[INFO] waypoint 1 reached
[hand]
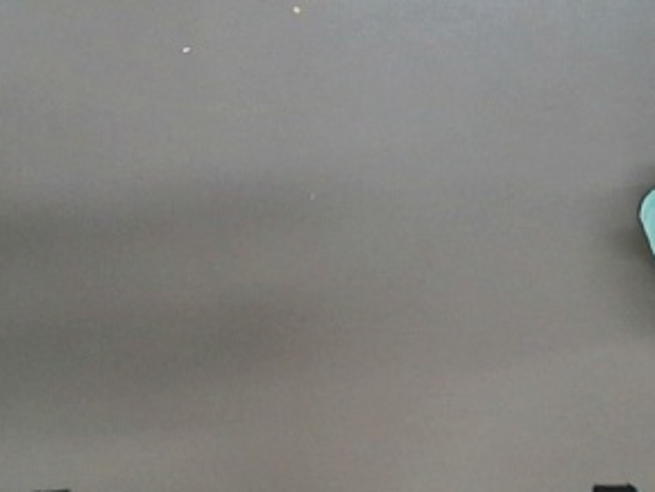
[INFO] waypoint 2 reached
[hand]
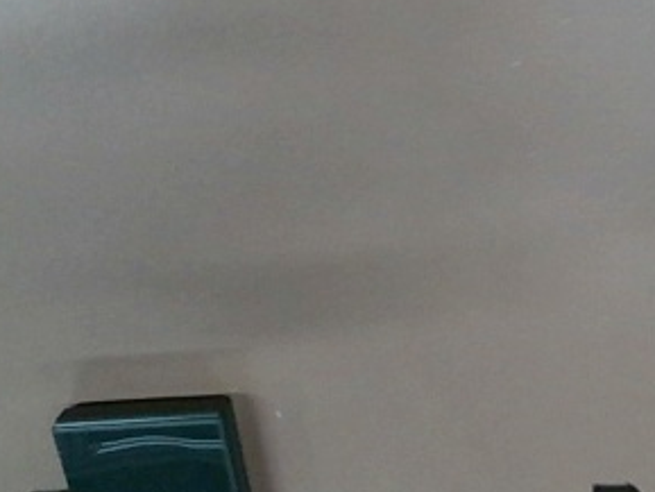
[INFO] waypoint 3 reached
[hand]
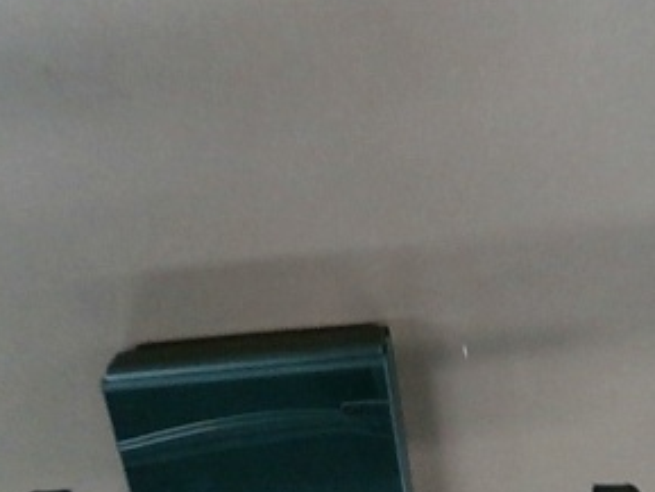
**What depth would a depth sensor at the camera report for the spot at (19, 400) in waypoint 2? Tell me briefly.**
About 38.0 centimetres from the camera.

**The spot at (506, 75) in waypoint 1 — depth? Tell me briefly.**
Estimated at 61.6 centimetres.

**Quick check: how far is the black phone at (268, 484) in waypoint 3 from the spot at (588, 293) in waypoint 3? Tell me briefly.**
Somewhere around 9.2 centimetres.

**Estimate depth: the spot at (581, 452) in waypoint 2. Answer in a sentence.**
I'd say 34.2 centimetres.

